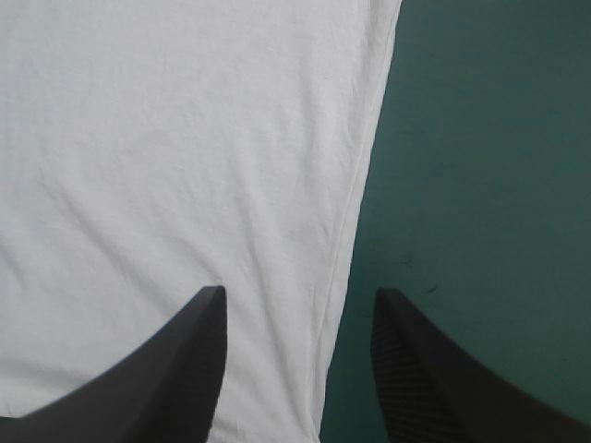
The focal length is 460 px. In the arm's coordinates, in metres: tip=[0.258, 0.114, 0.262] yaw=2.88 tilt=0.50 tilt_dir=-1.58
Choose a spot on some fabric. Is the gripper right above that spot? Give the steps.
Fabric: pixel (186, 138)
Going straight down, the gripper lands at: (331, 283)
Offset right in the image ≈ -0.099 m
Offset up in the image ≈ 0.095 m
Image right, in the arm's axes = (cos(yaw), sin(yaw)) = (cos(2.88), sin(2.88)) = (-0.966, 0.259)
Image up, in the arm's axes = (-sin(yaw), cos(yaw)) = (-0.259, -0.966)
Move = offset right * image right + offset up * image up = -0.099 * (-0.966, 0.259) + 0.095 * (-0.259, -0.966) = (0.071, -0.117) m
New position = tip + move = (0.258, 0.114) + (0.071, -0.117) = (0.329, -0.003) m
Distance to move = sqrt(0.071^2 + (-0.117)^2) = 0.137 m
Lined up (within 0.02 m)? 0.137 >= 0.02, so no
